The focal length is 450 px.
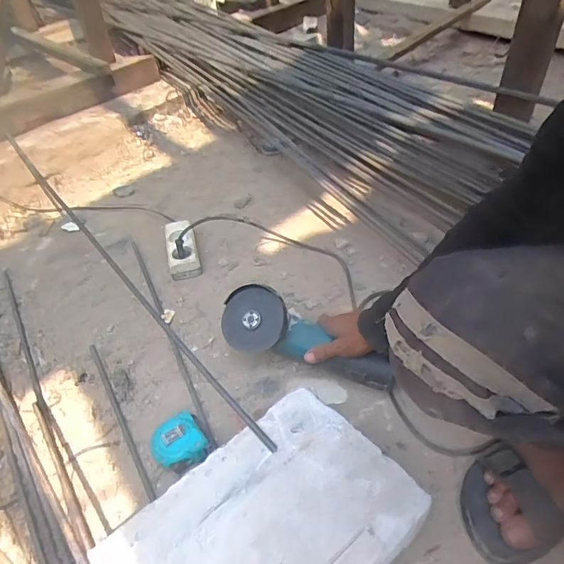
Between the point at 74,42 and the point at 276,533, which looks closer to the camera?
the point at 276,533

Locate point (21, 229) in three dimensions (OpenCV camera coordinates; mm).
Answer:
(-627, -126, 1084)

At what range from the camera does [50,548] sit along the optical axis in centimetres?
55.0

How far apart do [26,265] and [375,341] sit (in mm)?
785

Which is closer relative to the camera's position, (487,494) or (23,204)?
(487,494)

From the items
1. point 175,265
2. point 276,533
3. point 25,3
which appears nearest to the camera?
point 276,533

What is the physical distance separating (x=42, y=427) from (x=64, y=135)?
86.4 cm

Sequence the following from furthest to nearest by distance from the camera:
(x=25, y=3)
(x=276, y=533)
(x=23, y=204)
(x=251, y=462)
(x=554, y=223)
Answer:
(x=25, y=3) → (x=23, y=204) → (x=251, y=462) → (x=276, y=533) → (x=554, y=223)

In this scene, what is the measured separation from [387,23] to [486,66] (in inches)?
18.29

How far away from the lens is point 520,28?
0.875 metres

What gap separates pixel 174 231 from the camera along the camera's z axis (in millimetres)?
910

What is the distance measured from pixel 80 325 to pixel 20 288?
0.659 ft

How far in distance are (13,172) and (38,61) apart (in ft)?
2.620

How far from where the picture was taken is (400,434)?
61.7 cm

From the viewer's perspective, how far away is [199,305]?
0.822m

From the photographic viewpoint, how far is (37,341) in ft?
2.631

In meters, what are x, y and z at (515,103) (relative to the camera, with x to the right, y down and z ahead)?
(0.493, -0.377, 0.950)

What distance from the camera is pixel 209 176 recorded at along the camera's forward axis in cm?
114.9

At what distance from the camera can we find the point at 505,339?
262 millimetres

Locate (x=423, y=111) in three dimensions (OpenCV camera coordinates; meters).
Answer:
(0.301, -0.363, 0.959)

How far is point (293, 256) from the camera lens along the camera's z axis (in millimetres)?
893

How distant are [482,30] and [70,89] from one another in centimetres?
132.8

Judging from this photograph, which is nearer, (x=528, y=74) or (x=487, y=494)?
(x=487, y=494)
